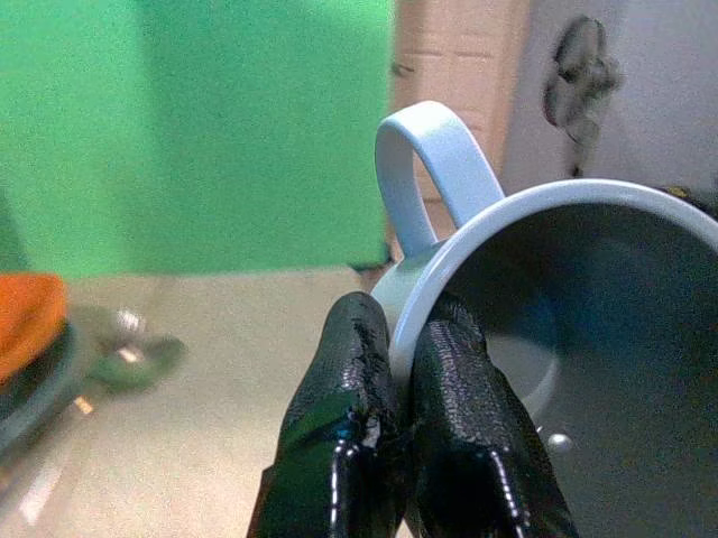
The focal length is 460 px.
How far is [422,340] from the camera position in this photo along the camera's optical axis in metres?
0.076

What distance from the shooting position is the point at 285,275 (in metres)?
0.520

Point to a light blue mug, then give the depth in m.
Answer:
[537, 291], 0.137 m

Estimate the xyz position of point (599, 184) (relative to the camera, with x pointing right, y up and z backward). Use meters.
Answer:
(0.041, 0.014, -0.078)

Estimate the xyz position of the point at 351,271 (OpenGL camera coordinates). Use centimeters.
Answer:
(-0.8, -0.8, -53.0)

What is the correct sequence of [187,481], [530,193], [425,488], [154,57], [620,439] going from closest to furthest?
[425,488] < [530,193] < [620,439] < [187,481] < [154,57]

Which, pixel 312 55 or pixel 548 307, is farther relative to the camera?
pixel 312 55

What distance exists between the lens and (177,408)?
0.335 m

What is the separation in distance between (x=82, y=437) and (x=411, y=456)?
12.64 inches

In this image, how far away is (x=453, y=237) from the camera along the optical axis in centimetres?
8.1

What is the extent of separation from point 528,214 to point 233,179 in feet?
1.385

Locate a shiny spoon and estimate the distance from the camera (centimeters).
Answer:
[134,353], 36.2 centimeters

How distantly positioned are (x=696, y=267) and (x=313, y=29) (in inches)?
16.07

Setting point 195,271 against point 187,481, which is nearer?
point 187,481

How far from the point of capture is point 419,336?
7.8 centimetres

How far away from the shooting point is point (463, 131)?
92mm

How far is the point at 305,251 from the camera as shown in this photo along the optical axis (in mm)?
511

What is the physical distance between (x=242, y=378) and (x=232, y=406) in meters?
0.030

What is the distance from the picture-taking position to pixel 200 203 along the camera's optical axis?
1.543 feet
